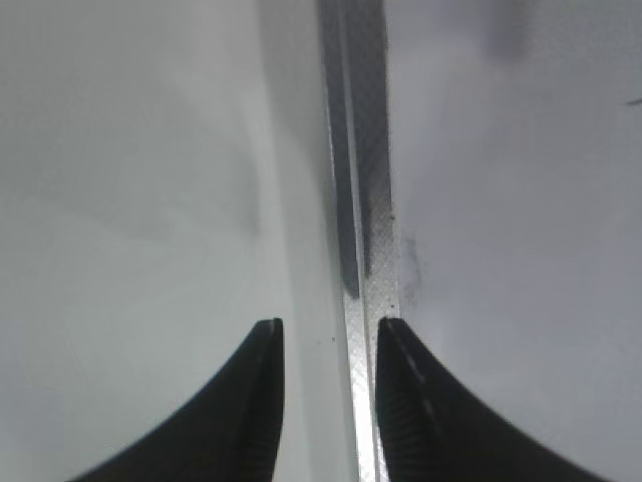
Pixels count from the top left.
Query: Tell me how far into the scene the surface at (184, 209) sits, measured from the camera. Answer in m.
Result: 0.160 meters
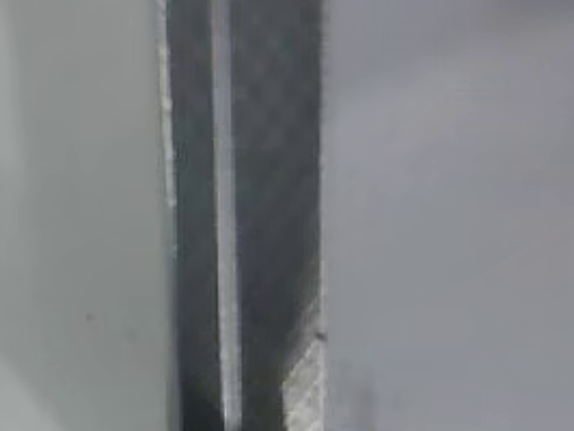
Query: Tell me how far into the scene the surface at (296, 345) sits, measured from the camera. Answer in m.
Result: 0.125 meters
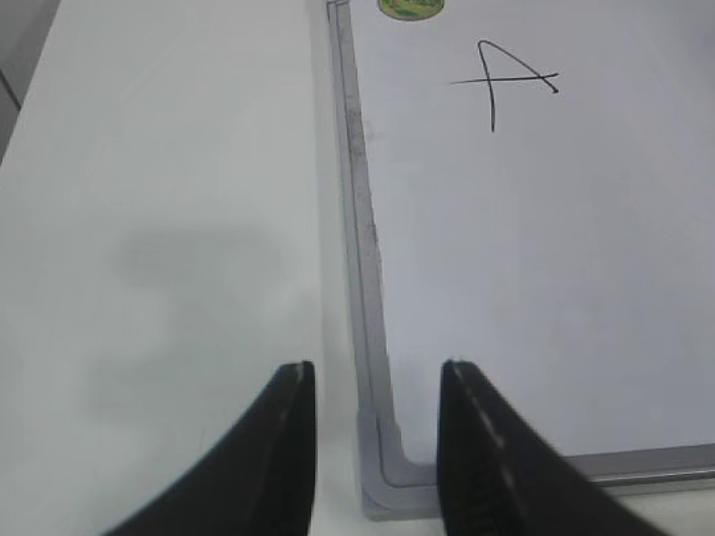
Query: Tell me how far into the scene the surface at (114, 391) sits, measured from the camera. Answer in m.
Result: 0.350 meters
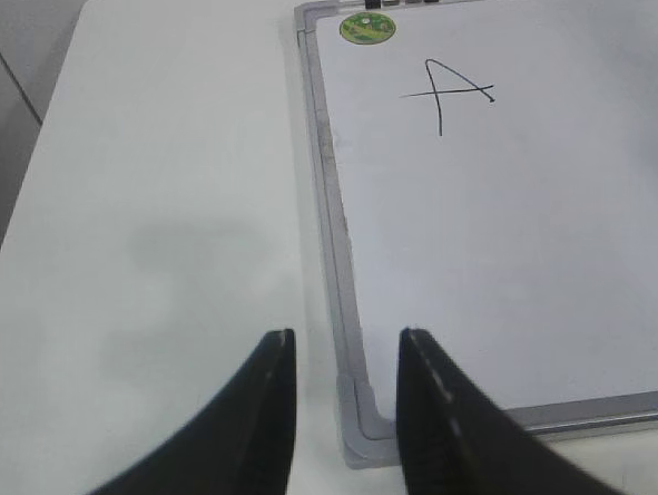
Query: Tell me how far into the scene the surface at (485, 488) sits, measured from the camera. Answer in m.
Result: 0.066 meters
